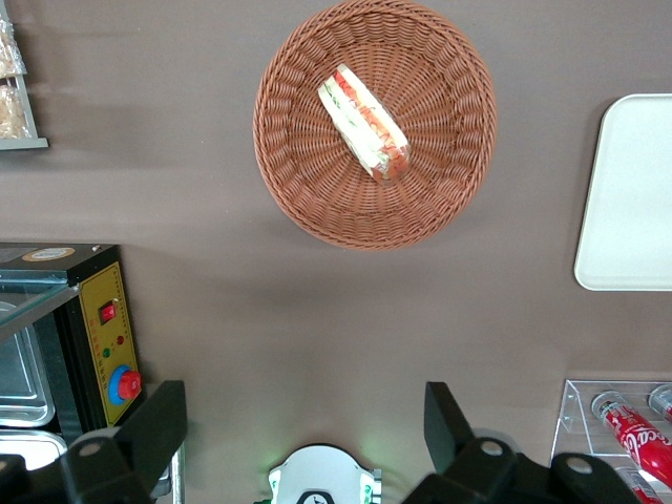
Query: distance camera the red knob at (129, 384)
In metres, please.
Result: Approx. 0.614 m
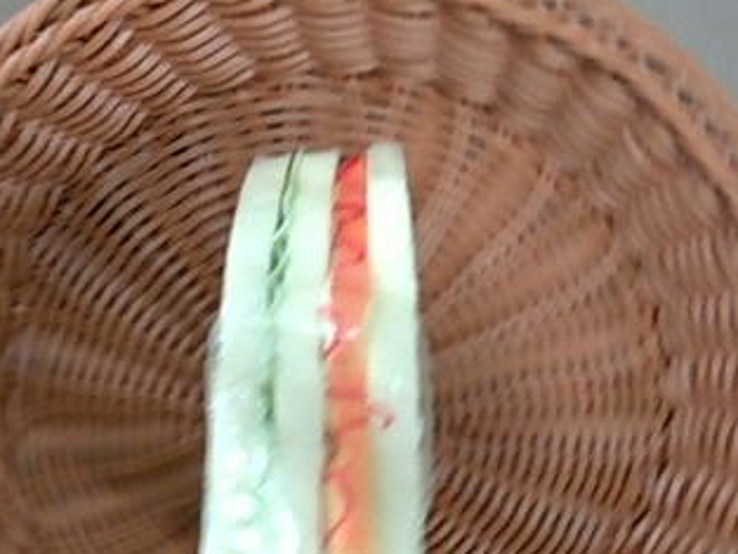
Query: distance camera point (557, 161)
In metres, please.
Result: Approx. 0.285 m
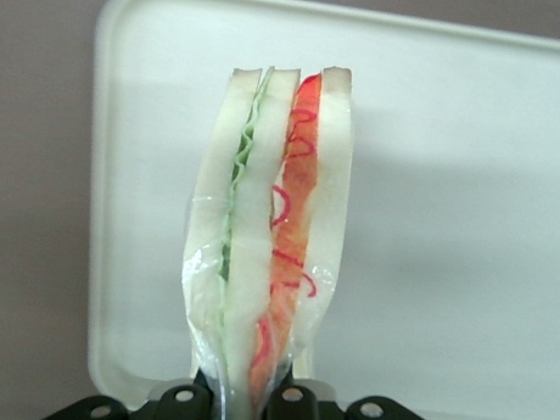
Query: distance camera the tray at (479, 214)
In metres, please.
Result: Approx. 0.286 m
